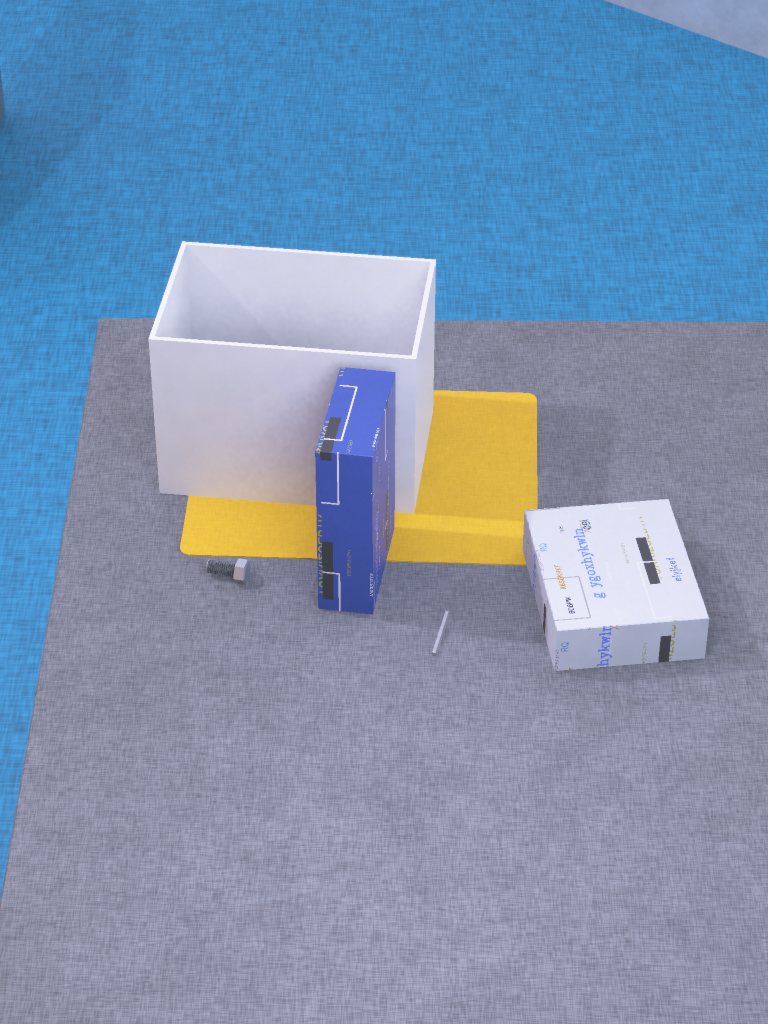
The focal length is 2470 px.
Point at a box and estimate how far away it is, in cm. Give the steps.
Position in the image: (355, 489)
Edges: (354, 612), (355, 368)
Apparent span = √((355 − 354)² + (612 − 368)²) = 244 px
Real span ≈ 26.9 cm
Depth = focal length × real span ÷ apparent span = 2470 × 26.9 ÷ 244 = 272.3 cm
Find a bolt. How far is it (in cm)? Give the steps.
Position in the image: (230, 569)
Edges: (206, 565), (249, 572)
Apparent span = √((249 − 206)² + (572 − 565)²) = 44 px
Real span ≈ 5.1 cm
Depth = focal length × real span ÷ apparent span = 2470 × 5.1 ÷ 44 = 286.3 cm
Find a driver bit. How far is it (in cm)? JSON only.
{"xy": [440, 633], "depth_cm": 269.6}
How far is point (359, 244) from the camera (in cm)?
493.1
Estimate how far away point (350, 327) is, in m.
2.95
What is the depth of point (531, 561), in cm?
275.3
